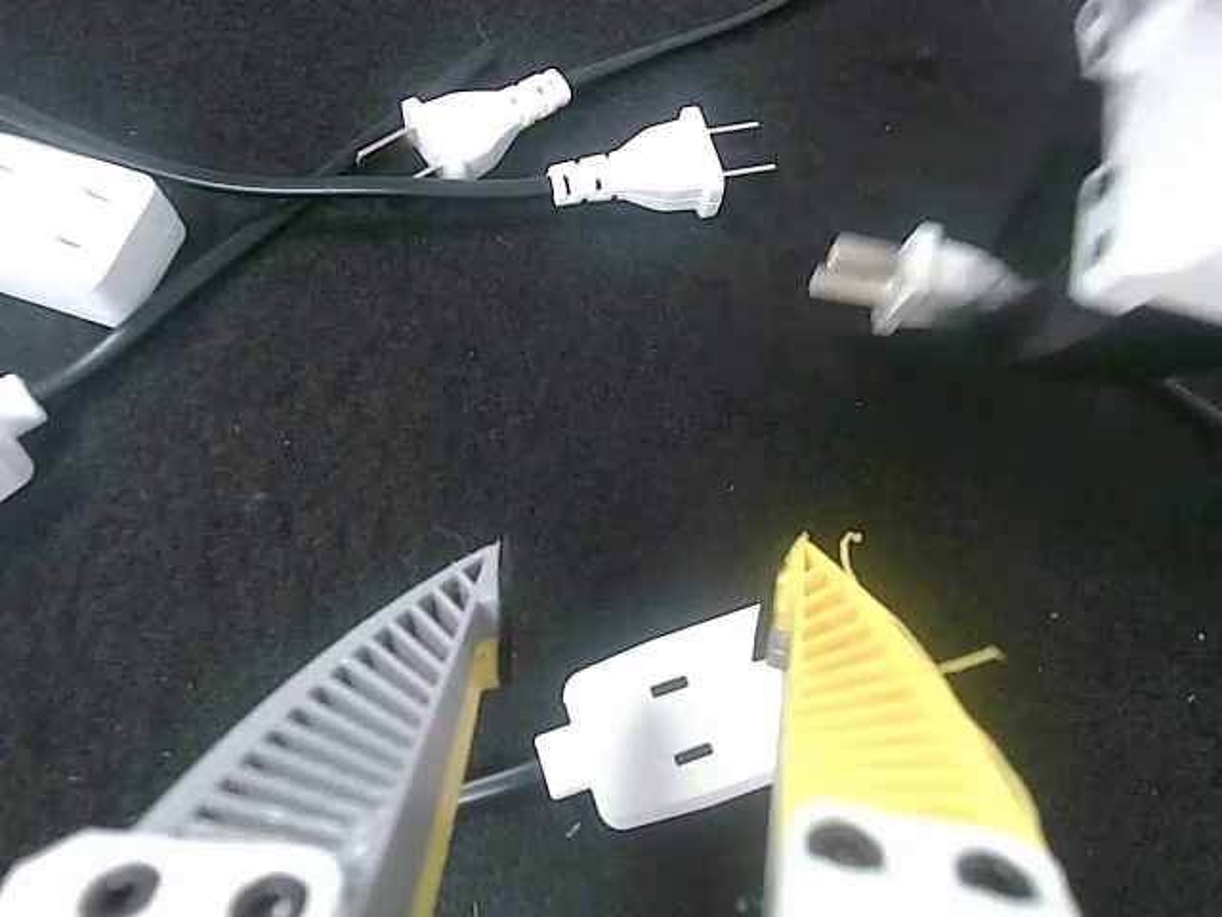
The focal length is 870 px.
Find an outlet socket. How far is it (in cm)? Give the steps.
Pixel: (659, 736)
Endpoints: (636, 646), (692, 812)
Size in pixels = √((692 − 636)² + (812 − 646)²) = 175 px
Actual size ≈ 2.8 cm
Distance = focal length × actual size / size in pixels = 870 × 2.8 / 175 = 13.9 cm
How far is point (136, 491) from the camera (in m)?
0.174
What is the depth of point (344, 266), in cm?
19.5
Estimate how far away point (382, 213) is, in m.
0.201
